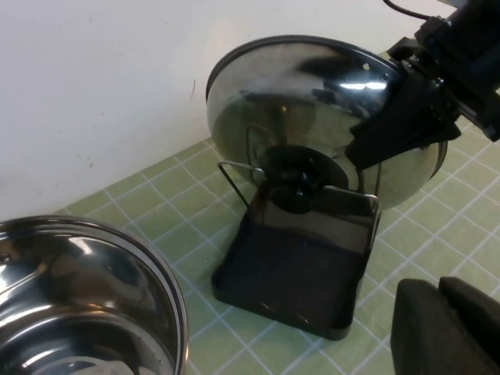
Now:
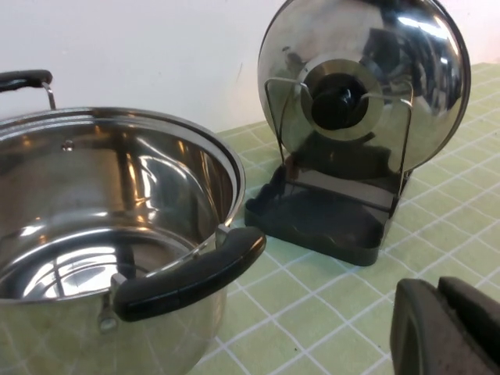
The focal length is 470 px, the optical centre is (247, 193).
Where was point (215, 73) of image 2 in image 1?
[165, 103]
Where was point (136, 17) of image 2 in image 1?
[61, 73]
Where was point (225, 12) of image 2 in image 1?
[167, 41]
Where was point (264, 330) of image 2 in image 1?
out of view
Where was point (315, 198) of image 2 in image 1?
[280, 245]
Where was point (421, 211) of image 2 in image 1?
[391, 251]
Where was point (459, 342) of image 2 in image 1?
on the gripper
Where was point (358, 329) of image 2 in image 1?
out of view
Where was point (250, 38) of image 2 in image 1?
[200, 59]
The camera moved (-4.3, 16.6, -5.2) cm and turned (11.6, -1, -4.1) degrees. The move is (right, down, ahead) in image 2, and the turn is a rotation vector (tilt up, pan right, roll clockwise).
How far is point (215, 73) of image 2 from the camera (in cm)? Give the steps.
Same point in image 1: (165, 103)
Lens distortion: small
Without the rotation = (165, 103) rotated by (-11.6, 1, 4.1) degrees = (178, 194)
Disparity in y = 194 - 73 = 121 px
Pixels from centre = 194 - 193 = 1 px
Depth = (focal length * move down - pixels from centre * move ahead) / disparity = (470 * 16.6 - 1 * (-5.2)) / 121 = (7802 - (-5.2)) / 121 = 7807.2 / 121 = 64.5 cm
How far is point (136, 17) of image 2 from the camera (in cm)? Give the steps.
Same point in image 1: (61, 73)
Lens distortion: small
Without the rotation = (61, 73) rotated by (-11.6, 1, 4.1) degrees = (82, 159)
Disparity in y = 159 - 17 = 142 px
Pixels from centre = 159 - 193 = -34 px
Depth = (focal length * move down - pixels from centre * move ahead) / disparity = (470 * 16.6 - (-34) * (-5.2)) / 142 = (7802 - 176.8) / 142 = 7625.2 / 142 = 53.7 cm
